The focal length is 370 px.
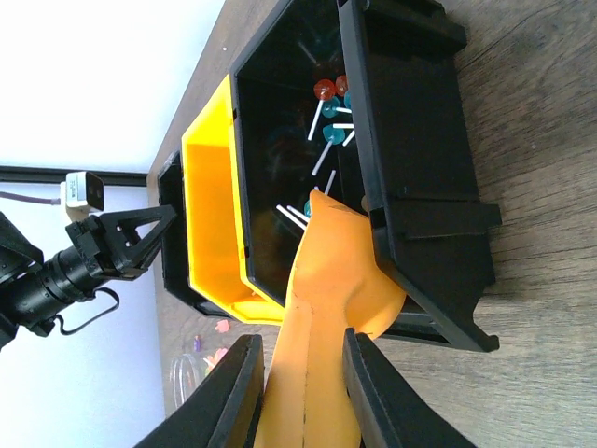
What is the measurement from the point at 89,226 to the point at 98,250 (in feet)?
0.10

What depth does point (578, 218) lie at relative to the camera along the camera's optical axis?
0.474 ft

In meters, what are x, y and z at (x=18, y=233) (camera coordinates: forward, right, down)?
(0.390, -0.302, 0.011)

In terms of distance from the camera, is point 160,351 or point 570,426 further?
point 160,351

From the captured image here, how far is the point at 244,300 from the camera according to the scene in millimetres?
310

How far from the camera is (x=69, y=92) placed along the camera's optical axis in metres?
0.61

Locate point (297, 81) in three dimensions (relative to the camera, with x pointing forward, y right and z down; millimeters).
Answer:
(246, 0, -96)

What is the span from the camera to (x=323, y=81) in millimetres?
245

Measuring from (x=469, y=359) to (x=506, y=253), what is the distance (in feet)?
0.19

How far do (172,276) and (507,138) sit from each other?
0.36 m

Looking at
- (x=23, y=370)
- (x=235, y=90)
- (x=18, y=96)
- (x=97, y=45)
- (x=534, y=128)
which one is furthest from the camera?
(x=23, y=370)

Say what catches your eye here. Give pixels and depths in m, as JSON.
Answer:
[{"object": "stick sweets", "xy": [333, 135], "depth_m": 0.247}]

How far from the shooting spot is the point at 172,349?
728mm

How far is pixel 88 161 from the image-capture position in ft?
2.81

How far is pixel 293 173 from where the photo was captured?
0.24m

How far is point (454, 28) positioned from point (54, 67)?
60.8cm

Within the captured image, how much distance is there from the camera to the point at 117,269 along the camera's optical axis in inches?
15.60
